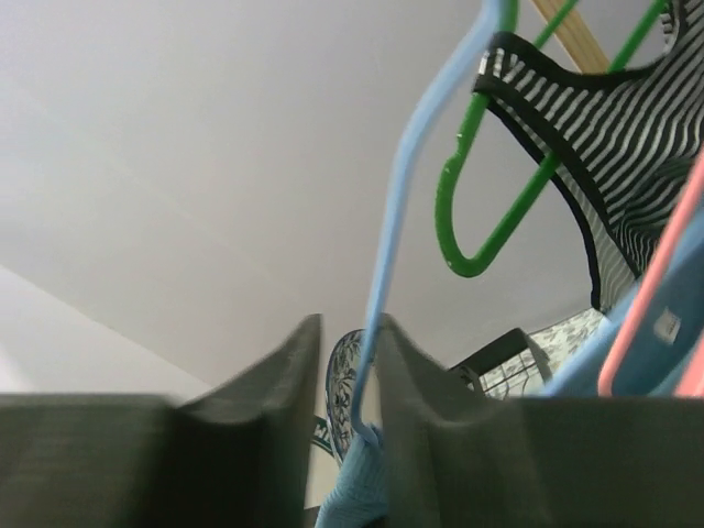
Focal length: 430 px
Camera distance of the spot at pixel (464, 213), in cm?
About 64.3 centimeters.
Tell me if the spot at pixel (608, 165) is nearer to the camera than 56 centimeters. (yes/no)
Yes.
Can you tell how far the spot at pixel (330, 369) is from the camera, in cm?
Approximately 32.4 centimeters.
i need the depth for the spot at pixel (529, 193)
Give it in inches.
Around 11.8 inches.
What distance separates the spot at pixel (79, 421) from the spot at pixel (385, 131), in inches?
It's about 23.1 inches.
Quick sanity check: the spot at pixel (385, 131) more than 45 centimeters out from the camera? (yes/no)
Yes.
